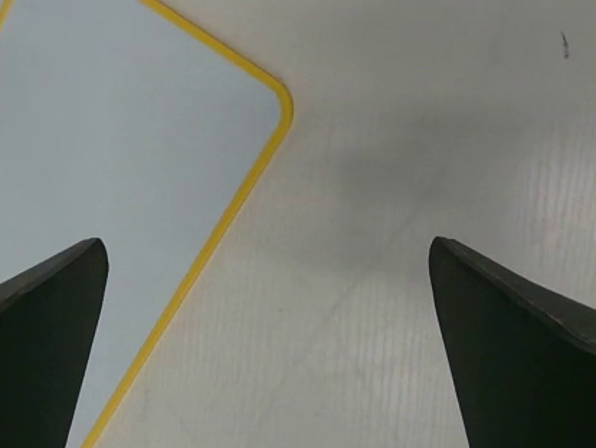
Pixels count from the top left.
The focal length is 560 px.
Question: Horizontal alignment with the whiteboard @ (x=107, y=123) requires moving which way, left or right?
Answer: left

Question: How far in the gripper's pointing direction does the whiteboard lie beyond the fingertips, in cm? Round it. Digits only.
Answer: 17

